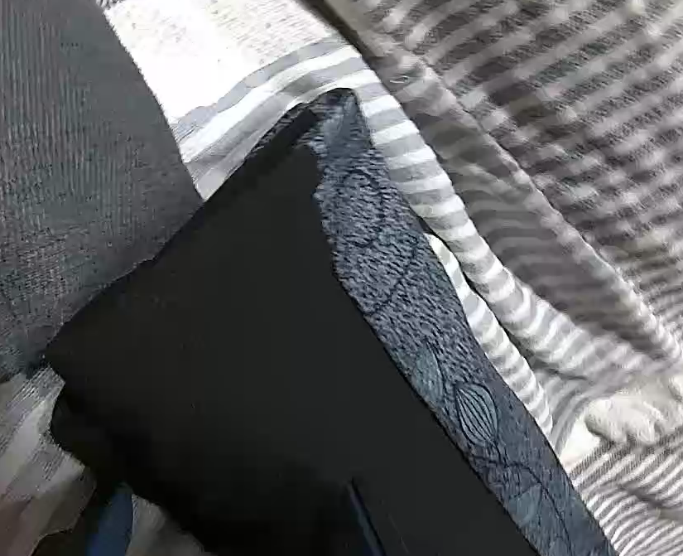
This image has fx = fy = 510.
camera to the point at (566, 2) longer than camera to the point at (204, 490)? Reply YES or NO.
=> YES
Depth to the point at (170, 112), please.
=> 15.8 cm
Tell me the depth offset from the point at (228, 270) to the point at (441, 487).
=> 5.5 cm
Seen from the camera, which is farther off, the point at (459, 368) or the point at (73, 381)?
=> the point at (459, 368)
